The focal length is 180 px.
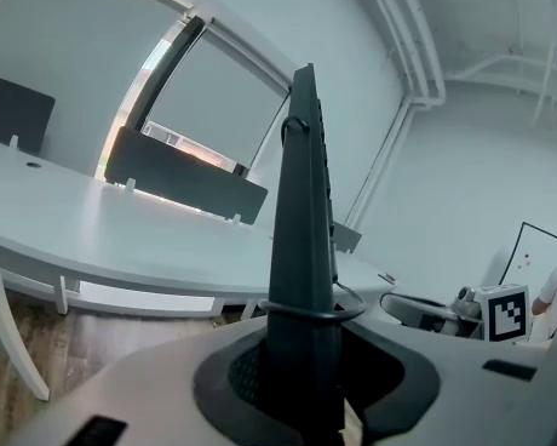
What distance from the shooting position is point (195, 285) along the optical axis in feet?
1.353

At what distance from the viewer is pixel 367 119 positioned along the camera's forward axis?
137.1 centimetres

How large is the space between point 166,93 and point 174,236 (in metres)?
0.812

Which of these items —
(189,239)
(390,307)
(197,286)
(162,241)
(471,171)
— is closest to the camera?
(390,307)

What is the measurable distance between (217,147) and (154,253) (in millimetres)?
839

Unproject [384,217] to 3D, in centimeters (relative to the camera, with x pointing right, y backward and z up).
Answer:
(110.8, -171.2, 5.9)

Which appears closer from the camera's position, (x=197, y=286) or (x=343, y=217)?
(x=197, y=286)

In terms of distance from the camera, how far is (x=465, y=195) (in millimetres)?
1140

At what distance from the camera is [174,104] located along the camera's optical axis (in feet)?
2.795

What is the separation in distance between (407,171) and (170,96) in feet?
6.964

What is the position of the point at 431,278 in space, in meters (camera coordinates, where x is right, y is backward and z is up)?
(1.352, -1.248, -0.507)

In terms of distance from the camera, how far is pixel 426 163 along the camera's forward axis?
4.815ft

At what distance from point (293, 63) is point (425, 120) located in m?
1.736

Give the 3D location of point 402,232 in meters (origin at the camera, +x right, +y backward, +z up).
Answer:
(1.219, -1.544, -0.092)

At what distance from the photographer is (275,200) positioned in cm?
120.5

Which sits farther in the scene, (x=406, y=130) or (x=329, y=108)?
(x=406, y=130)

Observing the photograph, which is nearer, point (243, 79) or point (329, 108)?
point (243, 79)

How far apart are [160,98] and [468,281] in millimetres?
2506

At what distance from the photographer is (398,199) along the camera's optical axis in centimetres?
163.3

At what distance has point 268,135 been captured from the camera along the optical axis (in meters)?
1.198

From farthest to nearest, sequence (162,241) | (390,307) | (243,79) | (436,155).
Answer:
(436,155) > (243,79) > (162,241) > (390,307)

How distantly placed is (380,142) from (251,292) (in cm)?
187.0

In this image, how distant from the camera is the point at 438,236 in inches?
50.23
